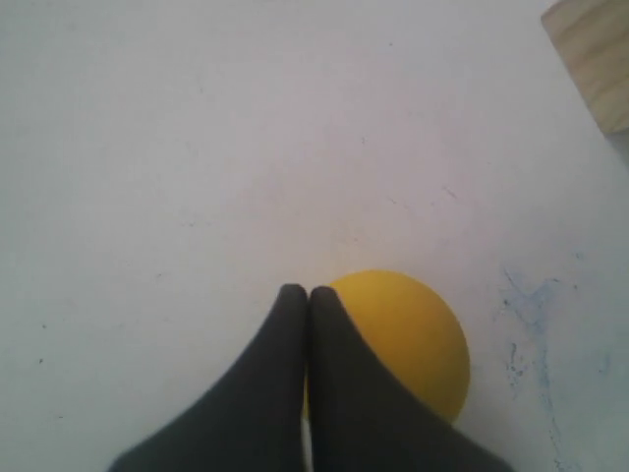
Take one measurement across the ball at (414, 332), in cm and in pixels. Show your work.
Real size ~ 5.0 cm
Opposite edges: (363, 271), (466, 395)
Size in the image = sqrt((466 - 363)**2 + (395 - 271)**2) = 161 px
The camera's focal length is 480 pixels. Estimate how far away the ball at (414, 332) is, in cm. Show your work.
Depth = focal length * real size / size in the image = 480 * 5.0 / 161 = 14.9 cm
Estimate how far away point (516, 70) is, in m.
0.220
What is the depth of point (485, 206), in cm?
21.2
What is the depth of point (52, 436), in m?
0.185
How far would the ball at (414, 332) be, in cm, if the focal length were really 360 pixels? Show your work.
Depth = focal length * real size / size in the image = 360 * 5.0 / 161 = 11.2 cm
